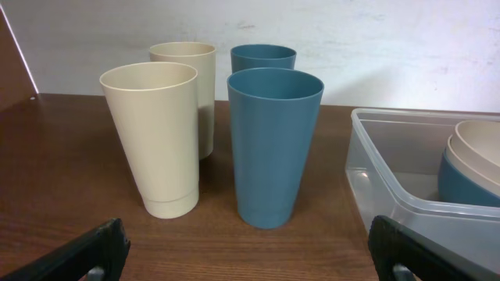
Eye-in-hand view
(1) Is it true that the part of the blue bowl near (461, 190) is anywhere but the left half of the image?
Solution: yes
(2) Which way should the camera pan to push the container near (398, 136) out of the frame as quickly as possible: right or left?
Solution: left
